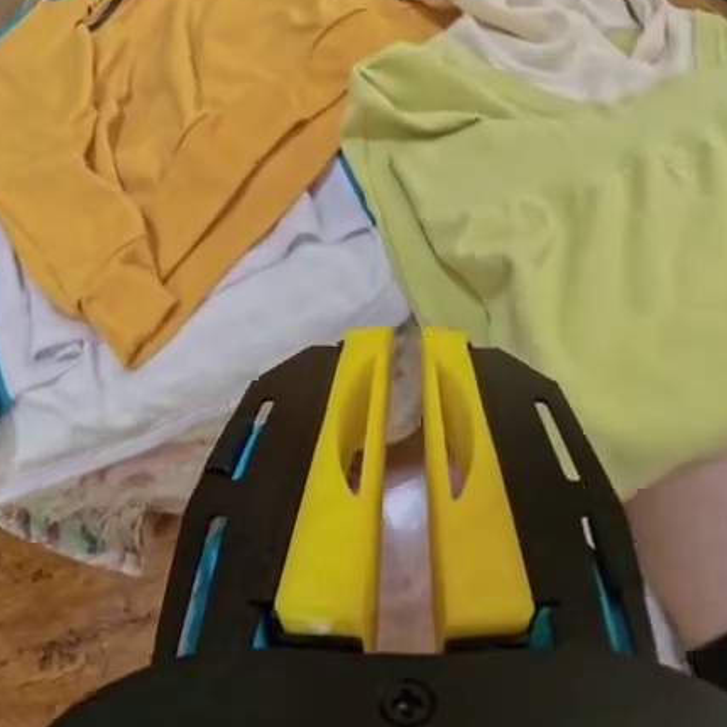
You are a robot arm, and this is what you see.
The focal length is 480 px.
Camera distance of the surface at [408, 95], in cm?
34.3 centimeters.
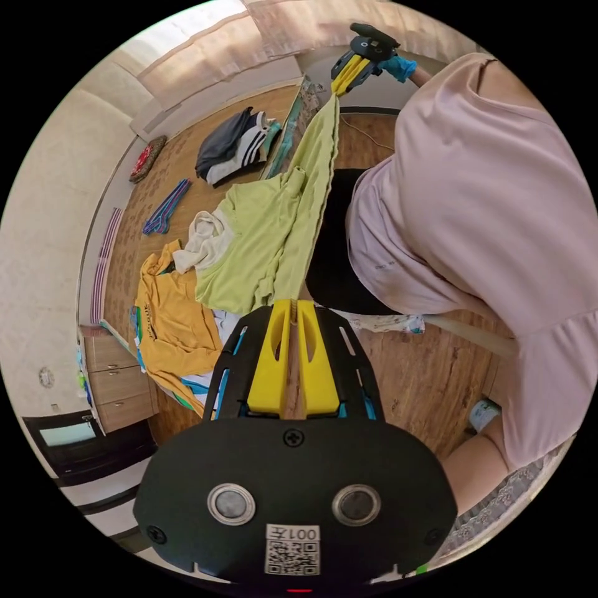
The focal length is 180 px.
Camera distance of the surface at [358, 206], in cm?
36.8 centimeters.
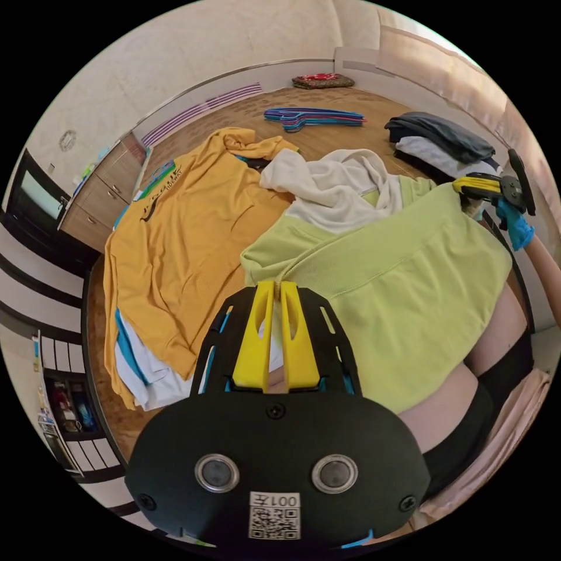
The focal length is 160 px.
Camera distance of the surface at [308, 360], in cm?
7.0 centimeters.
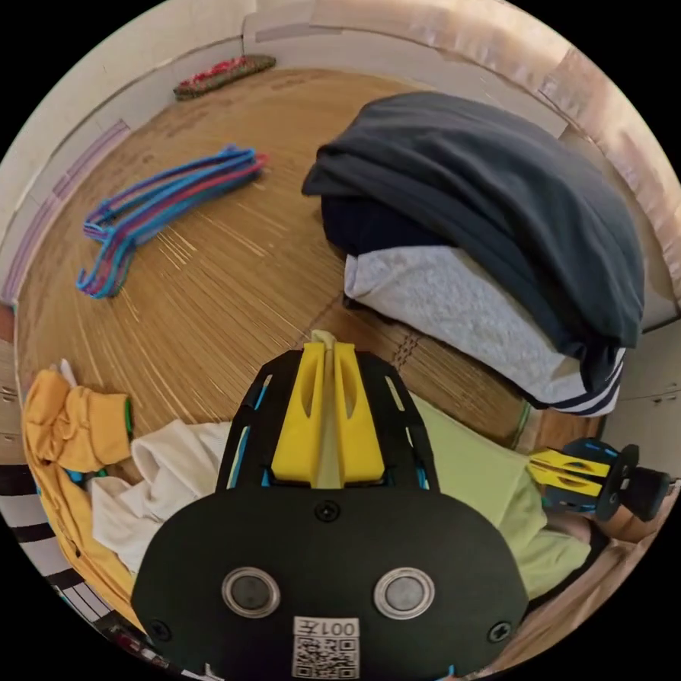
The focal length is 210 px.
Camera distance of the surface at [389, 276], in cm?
19.1 centimeters.
